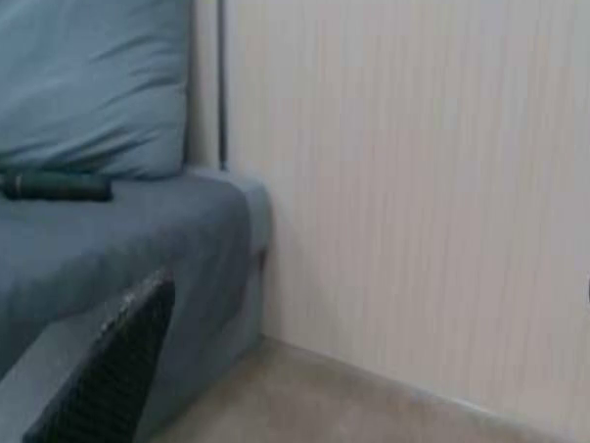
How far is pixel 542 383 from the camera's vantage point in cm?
80.6

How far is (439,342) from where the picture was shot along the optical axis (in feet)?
2.93

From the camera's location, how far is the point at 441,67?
813mm

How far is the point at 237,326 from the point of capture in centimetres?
101.0

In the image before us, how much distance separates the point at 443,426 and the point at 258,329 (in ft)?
1.47

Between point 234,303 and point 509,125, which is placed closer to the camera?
point 509,125

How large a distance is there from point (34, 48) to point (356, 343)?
77.7 centimetres

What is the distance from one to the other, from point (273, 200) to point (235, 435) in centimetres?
38.2

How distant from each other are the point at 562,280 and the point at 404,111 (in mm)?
350

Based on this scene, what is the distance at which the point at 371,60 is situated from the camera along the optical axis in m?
0.88

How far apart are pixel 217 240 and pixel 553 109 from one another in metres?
0.60

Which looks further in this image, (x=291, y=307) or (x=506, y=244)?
(x=291, y=307)

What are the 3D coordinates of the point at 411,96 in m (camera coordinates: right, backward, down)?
(0.209, -0.848, -0.167)

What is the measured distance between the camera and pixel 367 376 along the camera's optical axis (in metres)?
0.98

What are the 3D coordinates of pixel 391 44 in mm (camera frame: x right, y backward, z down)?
(173, -851, -235)

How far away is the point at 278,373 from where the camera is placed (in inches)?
38.71

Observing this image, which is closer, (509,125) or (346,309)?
(509,125)

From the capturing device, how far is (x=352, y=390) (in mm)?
942

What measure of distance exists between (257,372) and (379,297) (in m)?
0.28

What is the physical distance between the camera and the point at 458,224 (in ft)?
2.75

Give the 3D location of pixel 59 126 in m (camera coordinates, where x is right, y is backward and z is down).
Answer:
(-0.448, -0.967, -0.134)
